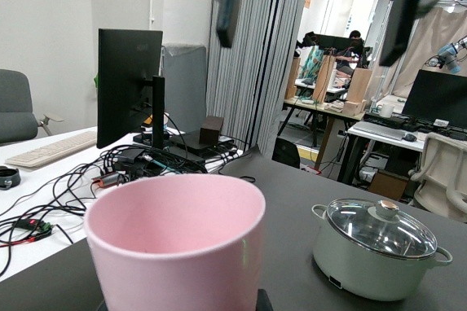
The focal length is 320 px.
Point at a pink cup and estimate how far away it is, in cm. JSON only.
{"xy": [176, 240], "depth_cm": 15.8}
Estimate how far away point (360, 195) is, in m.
1.169
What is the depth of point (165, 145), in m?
1.229
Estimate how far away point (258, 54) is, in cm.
228.8
